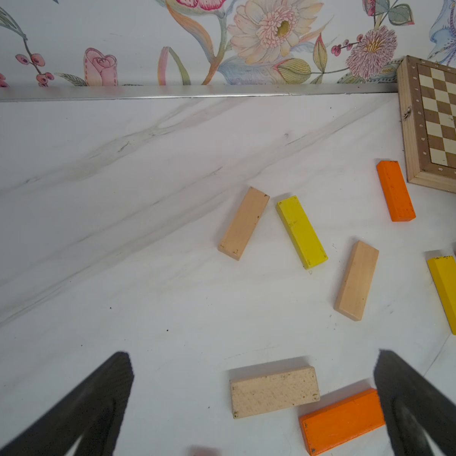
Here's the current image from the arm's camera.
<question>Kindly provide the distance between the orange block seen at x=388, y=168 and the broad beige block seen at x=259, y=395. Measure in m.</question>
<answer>0.329m</answer>
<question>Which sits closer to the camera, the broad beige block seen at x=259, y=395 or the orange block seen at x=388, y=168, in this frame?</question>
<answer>the broad beige block</answer>
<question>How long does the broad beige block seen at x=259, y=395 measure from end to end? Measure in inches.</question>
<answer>3.4in</answer>
